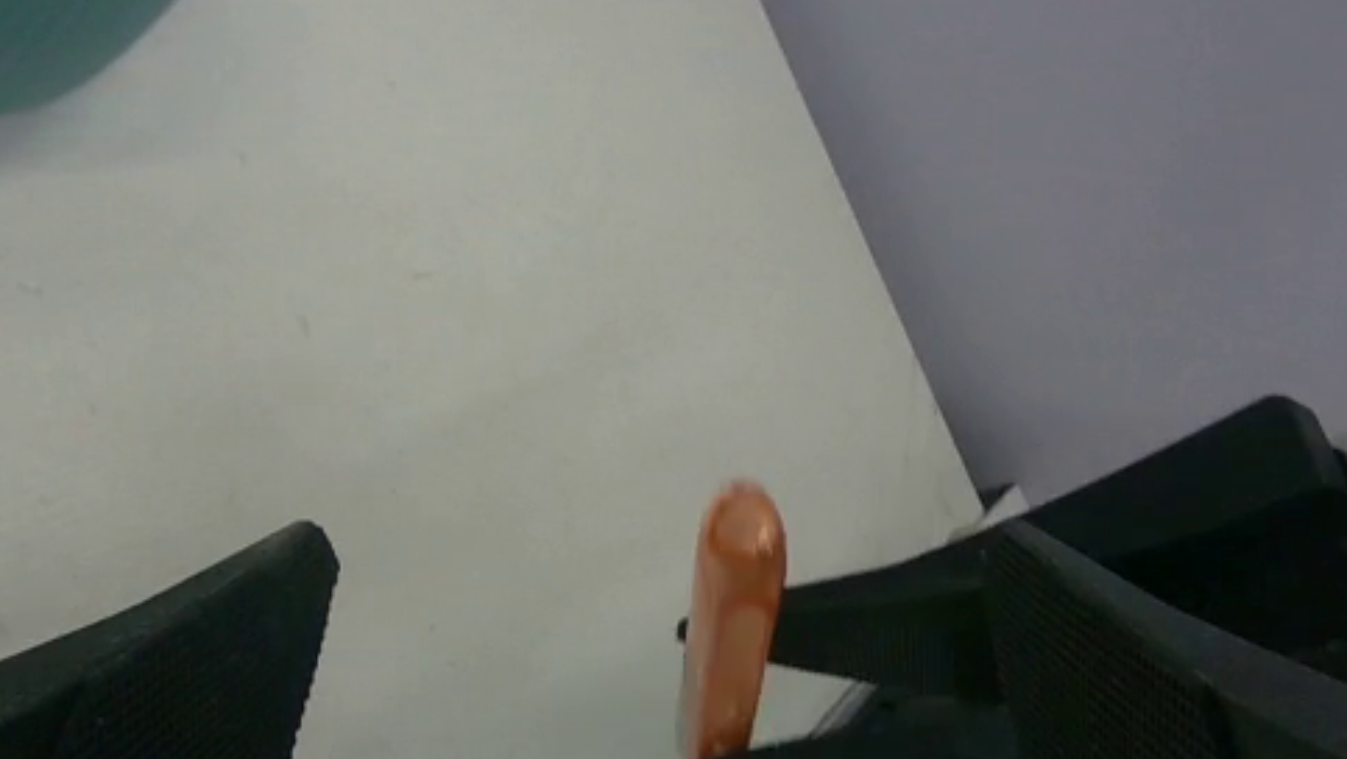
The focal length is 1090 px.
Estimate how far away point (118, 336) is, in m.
0.337
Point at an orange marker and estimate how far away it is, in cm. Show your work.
Location: (737, 573)
Endpoints: (690, 622), (770, 633)
Apparent size = sqrt((770 - 690)**2 + (633 - 622)**2) = 81 px
Real size ~ 1.2 cm
Distance from the camera = focal length * real size / apparent size = 1090 * 1.2 / 81 = 16.1 cm
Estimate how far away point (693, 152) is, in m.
0.626
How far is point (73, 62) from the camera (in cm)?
29.7
